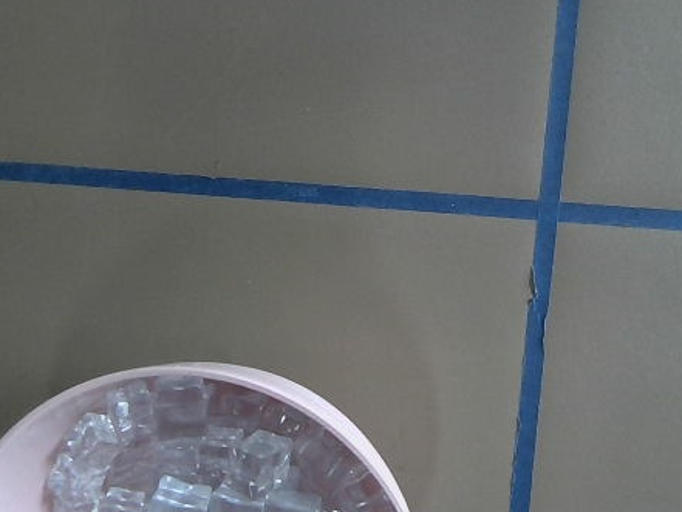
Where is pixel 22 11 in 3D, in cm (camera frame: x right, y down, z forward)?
(-16.5, -12.7, 37.8)

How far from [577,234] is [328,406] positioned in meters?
0.150

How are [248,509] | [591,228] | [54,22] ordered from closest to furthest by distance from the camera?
[248,509], [591,228], [54,22]

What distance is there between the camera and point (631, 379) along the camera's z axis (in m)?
0.354

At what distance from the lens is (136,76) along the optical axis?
1.223 ft

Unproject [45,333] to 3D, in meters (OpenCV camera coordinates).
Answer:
(-0.158, 0.041, 0.395)

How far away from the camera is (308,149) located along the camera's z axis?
364 mm

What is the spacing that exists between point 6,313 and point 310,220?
17.3cm

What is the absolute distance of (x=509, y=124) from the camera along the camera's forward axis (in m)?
0.349

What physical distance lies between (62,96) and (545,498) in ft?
1.068

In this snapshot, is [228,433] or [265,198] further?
[265,198]

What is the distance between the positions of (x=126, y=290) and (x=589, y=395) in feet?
0.810

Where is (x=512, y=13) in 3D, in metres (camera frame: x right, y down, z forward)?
(0.084, -0.119, 0.343)

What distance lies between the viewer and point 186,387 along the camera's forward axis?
0.329 meters

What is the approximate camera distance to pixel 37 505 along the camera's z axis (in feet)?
1.142

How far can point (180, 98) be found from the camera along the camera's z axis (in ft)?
1.217

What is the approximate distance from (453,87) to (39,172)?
0.724ft

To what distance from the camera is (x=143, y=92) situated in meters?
0.373

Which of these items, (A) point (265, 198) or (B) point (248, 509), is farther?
(A) point (265, 198)

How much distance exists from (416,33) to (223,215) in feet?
0.443

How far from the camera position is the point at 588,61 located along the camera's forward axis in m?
0.340

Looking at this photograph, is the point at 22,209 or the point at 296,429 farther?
the point at 22,209

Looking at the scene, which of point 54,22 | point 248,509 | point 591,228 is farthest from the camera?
point 54,22
